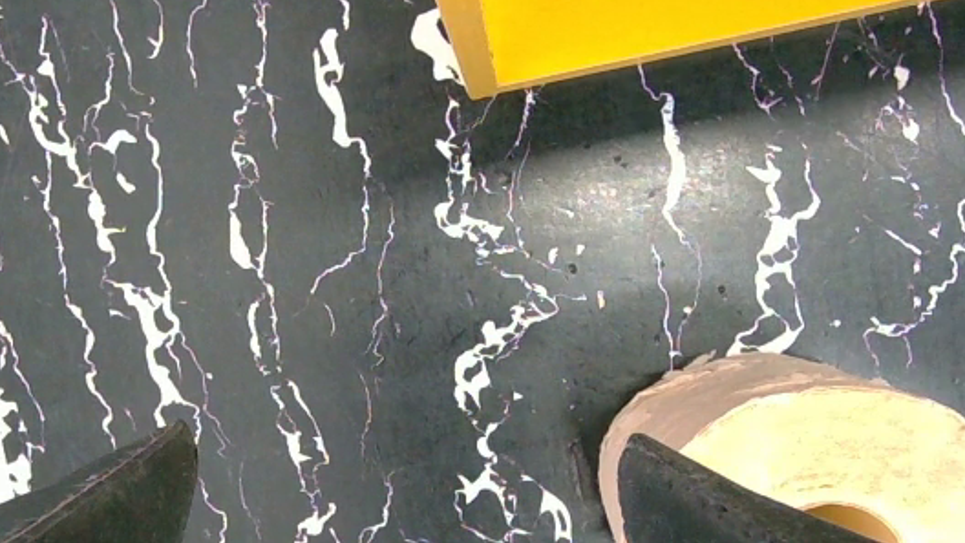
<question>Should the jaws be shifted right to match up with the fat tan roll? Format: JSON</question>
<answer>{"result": true}</answer>
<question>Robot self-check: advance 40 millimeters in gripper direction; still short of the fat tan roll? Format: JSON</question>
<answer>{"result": false}</answer>
